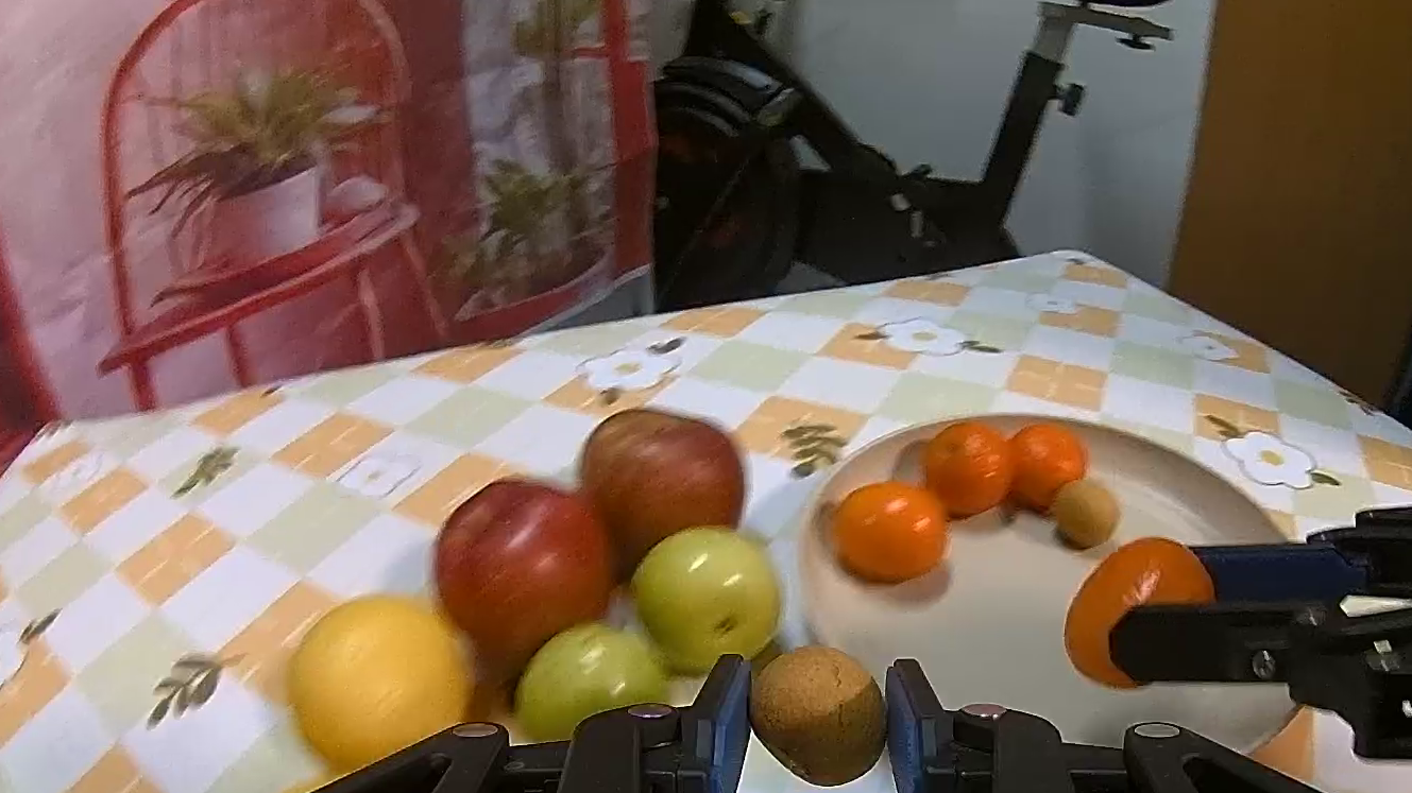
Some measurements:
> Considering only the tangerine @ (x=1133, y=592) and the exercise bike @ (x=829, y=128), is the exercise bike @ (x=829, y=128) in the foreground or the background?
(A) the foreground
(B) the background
B
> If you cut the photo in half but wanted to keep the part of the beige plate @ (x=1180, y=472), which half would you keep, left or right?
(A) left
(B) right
B
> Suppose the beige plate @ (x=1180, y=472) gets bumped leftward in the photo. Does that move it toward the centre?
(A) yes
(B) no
A
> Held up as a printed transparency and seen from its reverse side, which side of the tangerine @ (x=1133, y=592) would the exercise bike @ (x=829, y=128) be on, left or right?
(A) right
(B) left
A
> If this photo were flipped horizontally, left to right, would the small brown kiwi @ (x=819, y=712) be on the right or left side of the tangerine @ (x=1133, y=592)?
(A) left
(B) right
B
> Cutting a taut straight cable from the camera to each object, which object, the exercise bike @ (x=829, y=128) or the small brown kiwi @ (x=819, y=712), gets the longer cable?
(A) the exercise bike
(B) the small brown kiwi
A
